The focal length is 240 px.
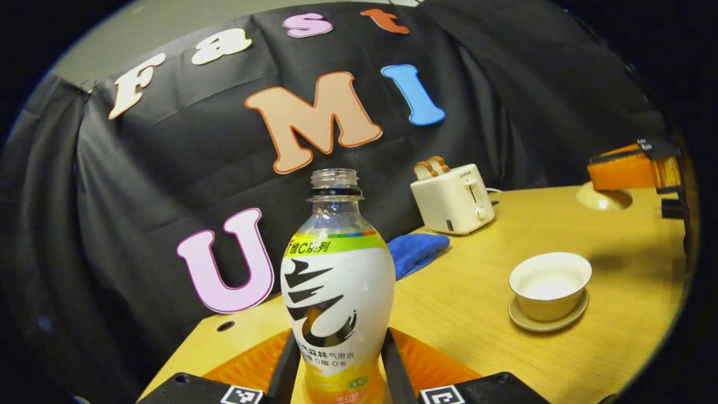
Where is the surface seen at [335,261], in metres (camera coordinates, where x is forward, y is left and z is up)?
(0.093, 0.010, -0.027)

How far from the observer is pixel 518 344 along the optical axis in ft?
0.45

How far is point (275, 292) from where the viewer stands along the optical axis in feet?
1.89

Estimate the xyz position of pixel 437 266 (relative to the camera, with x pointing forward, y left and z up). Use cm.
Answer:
(40.7, -14.8, -13.1)

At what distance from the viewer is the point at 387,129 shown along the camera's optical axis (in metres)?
0.72

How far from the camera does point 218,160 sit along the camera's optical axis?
563 millimetres

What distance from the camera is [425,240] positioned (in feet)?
1.54

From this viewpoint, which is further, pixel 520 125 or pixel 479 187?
pixel 520 125

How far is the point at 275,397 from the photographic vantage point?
0.06 m

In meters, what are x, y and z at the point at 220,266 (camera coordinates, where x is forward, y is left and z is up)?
(0.551, 0.384, -0.195)

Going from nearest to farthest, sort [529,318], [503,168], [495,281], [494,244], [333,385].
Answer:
1. [333,385]
2. [529,318]
3. [495,281]
4. [494,244]
5. [503,168]

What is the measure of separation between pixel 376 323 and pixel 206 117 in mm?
726

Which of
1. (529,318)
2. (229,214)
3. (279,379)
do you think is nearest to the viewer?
(279,379)

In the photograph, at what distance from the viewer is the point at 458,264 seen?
0.38 metres

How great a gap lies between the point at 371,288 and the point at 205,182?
0.63m

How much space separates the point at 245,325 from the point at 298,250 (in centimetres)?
44.2

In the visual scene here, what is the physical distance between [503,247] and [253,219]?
58.6cm

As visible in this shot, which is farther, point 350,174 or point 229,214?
point 229,214

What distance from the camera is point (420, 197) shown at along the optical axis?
64.0cm

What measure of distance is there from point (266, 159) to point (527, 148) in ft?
2.92

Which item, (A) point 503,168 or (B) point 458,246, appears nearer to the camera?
(B) point 458,246

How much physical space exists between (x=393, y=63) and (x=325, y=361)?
0.95m

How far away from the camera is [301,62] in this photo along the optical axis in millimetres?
635
